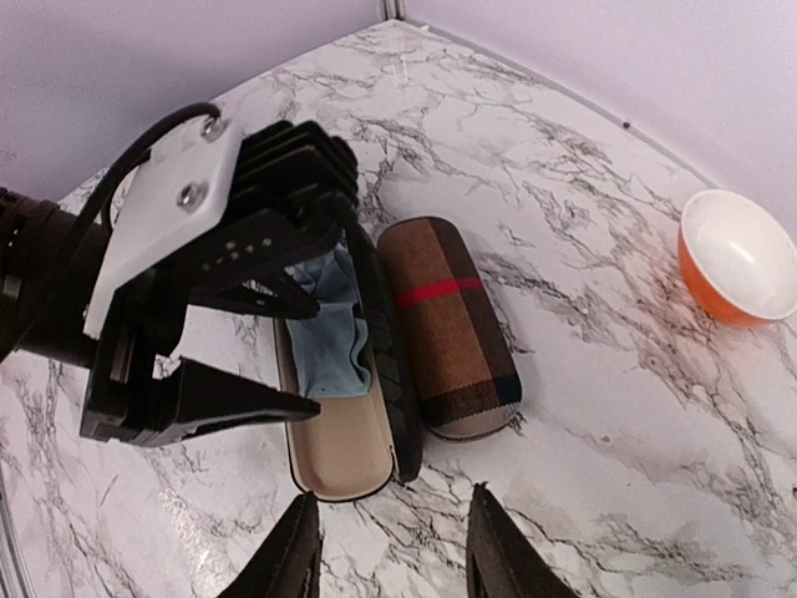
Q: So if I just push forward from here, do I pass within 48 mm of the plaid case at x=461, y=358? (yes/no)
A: no
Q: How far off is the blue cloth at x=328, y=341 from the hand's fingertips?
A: about 186 mm
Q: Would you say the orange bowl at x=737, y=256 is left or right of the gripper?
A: right
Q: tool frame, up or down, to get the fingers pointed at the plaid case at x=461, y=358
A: down
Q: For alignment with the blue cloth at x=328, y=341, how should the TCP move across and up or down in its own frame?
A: left 39 mm / down 59 mm
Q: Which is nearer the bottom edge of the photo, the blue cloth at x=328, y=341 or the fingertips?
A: the fingertips
